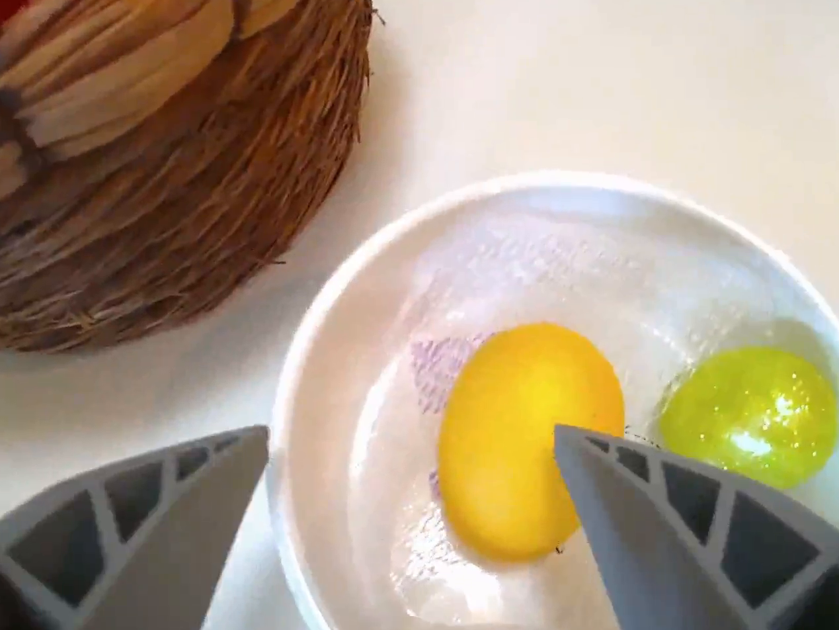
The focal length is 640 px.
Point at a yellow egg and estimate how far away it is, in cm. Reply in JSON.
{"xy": [537, 378], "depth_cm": 14.2}
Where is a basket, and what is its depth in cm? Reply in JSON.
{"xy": [67, 177], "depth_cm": 11.4}
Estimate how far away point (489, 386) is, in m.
0.14
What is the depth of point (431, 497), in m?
0.17
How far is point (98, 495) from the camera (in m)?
0.08
